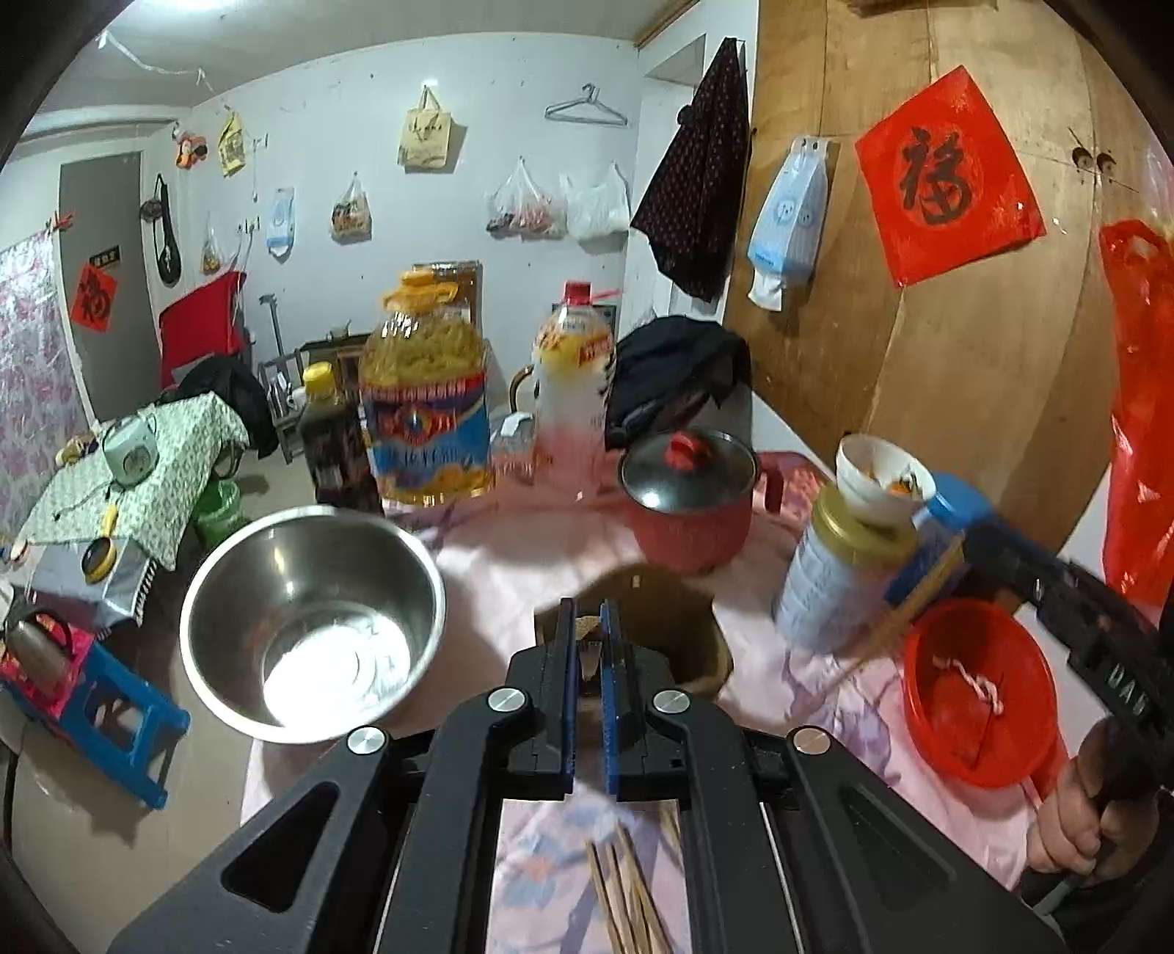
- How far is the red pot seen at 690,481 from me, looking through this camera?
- 49.8 cm
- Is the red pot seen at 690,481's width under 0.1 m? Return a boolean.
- false
